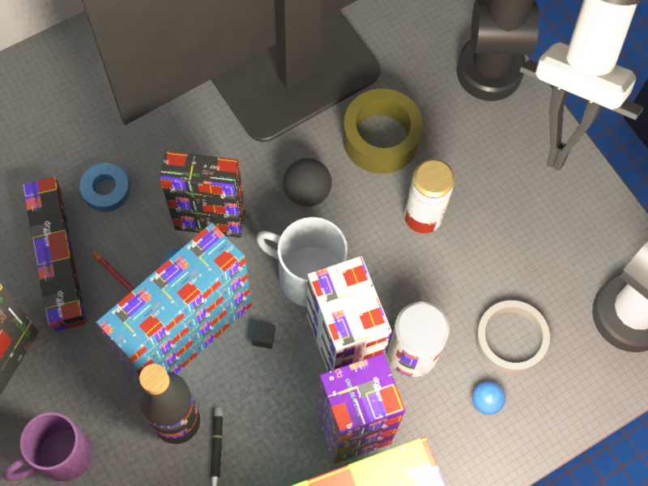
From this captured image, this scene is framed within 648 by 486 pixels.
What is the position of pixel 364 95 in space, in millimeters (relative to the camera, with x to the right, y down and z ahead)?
(57, -206, 1481)

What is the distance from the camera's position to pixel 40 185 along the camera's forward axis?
4.706 ft

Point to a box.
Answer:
(180, 305)

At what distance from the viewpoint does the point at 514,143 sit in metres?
1.513

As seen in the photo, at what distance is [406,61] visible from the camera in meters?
1.557

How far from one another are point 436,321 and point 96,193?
1.650 feet

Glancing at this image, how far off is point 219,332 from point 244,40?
384mm

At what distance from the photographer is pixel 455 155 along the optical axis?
1504 mm

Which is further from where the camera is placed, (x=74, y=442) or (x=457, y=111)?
(x=457, y=111)

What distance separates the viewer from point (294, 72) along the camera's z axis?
1.495 m

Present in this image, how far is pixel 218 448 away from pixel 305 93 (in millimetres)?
519

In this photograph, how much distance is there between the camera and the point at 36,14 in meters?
1.523

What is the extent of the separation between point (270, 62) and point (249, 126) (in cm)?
10.8

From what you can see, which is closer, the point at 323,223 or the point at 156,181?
the point at 323,223

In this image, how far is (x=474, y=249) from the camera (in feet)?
4.769

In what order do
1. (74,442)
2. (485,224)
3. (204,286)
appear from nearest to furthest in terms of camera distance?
(204,286)
(74,442)
(485,224)

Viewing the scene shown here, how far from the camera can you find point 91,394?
137.1 centimetres

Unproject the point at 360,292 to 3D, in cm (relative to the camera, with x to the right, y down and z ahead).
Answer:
(4.3, 5.9, 124.9)
